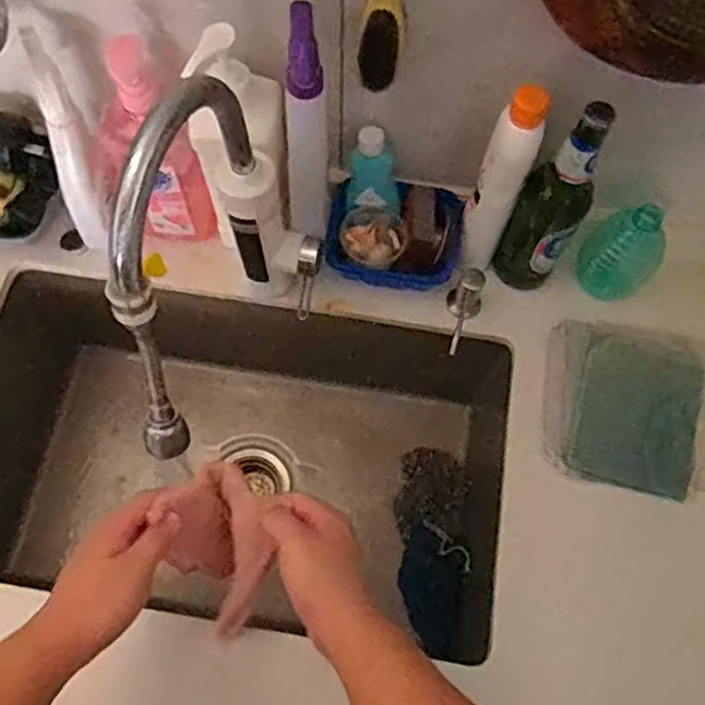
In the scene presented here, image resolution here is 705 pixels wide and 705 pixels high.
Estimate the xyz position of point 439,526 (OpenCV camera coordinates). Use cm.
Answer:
(11.2, 22.6, 89.0)

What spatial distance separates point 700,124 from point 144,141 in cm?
55.5

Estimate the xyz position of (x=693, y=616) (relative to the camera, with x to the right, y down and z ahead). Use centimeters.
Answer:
(36.3, 28.1, 73.1)

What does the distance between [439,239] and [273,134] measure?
0.713 ft

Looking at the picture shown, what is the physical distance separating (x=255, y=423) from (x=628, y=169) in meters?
0.58

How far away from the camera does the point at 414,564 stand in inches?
35.10

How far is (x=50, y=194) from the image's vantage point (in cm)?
77.5

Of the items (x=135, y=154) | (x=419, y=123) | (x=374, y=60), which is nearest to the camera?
(x=135, y=154)

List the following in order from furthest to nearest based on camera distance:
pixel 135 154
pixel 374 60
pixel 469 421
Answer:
1. pixel 469 421
2. pixel 374 60
3. pixel 135 154

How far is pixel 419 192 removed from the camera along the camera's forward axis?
0.79 meters

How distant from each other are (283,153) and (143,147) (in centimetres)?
23.9

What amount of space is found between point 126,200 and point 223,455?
0.57 m

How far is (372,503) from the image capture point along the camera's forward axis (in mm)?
943

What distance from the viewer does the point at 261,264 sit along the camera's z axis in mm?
737

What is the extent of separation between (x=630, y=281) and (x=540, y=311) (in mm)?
102

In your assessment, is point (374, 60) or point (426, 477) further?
point (426, 477)

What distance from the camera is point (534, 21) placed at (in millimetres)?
631

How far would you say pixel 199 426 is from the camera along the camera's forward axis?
975 mm

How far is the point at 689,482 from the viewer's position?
2.390ft

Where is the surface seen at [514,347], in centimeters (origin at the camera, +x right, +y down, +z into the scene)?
(18.5, -0.6, 78.4)

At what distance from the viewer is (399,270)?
2.570 ft

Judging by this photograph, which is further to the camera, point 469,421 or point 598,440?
point 469,421
